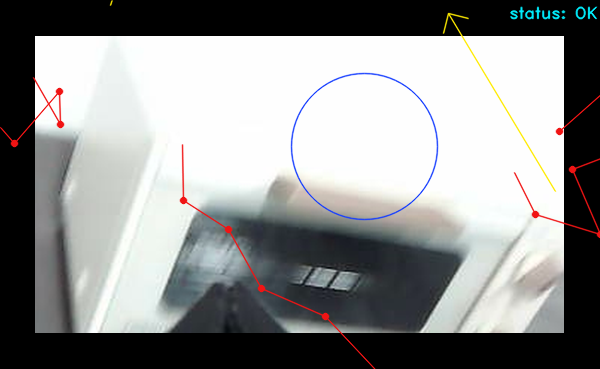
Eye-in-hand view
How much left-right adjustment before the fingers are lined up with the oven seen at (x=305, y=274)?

Right 5.4 cm

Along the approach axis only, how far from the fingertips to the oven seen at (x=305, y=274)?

~31.0 cm

